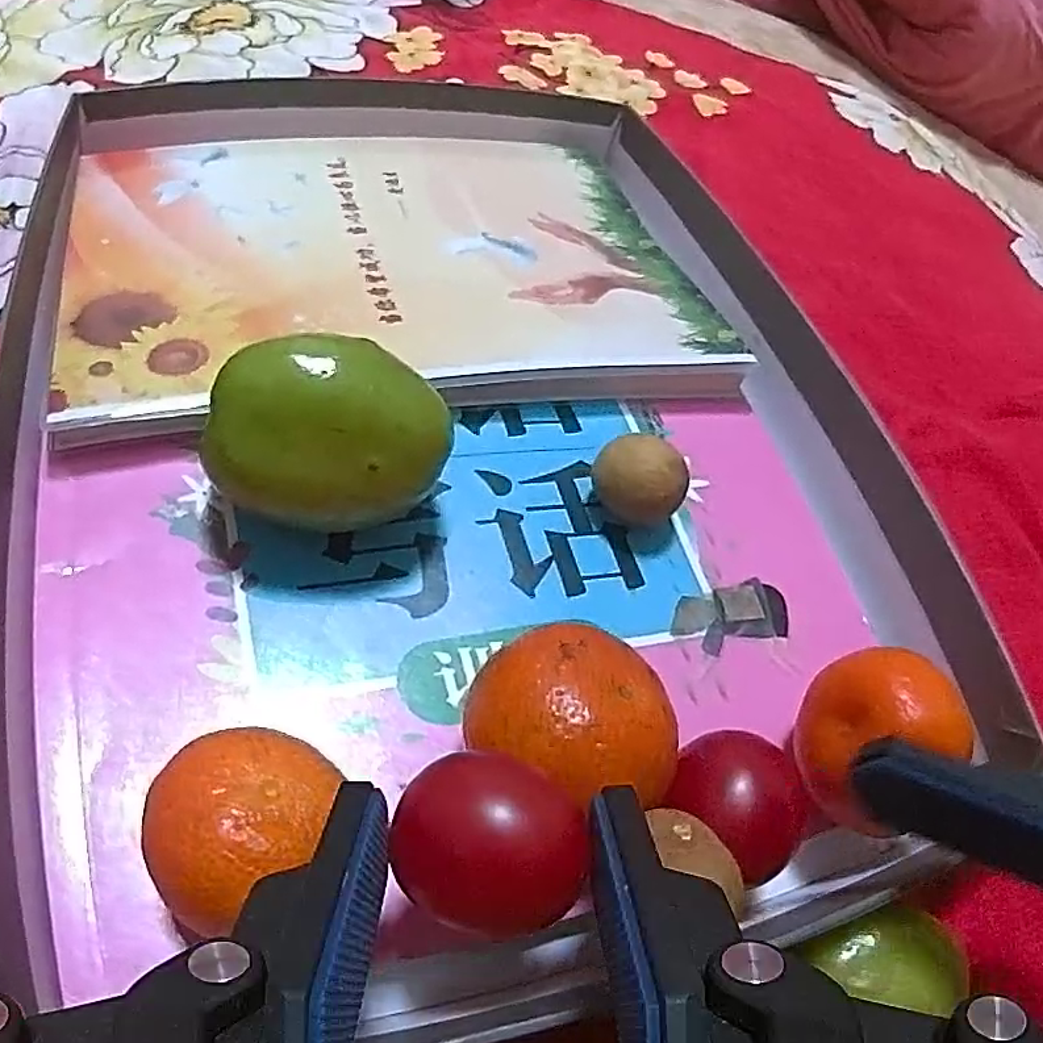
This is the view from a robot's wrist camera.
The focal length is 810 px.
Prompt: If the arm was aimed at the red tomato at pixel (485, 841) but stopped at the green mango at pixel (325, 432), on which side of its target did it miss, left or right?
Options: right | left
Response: left

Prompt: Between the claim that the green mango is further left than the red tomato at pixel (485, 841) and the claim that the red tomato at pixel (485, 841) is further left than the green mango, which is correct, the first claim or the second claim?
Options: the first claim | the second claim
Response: the first claim

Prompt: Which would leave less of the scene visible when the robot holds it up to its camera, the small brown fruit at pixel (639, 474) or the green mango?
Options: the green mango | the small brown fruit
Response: the green mango

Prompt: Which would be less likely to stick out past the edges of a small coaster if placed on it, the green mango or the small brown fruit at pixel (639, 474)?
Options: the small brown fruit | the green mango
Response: the small brown fruit

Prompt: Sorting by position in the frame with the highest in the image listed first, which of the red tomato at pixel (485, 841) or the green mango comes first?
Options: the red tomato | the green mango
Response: the green mango

